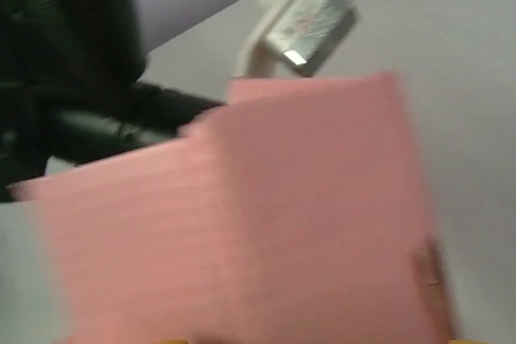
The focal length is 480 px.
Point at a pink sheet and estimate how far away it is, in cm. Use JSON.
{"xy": [258, 237], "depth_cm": 9.5}
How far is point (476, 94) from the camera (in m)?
0.469
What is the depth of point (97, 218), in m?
0.100
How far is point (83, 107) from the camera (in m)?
0.223
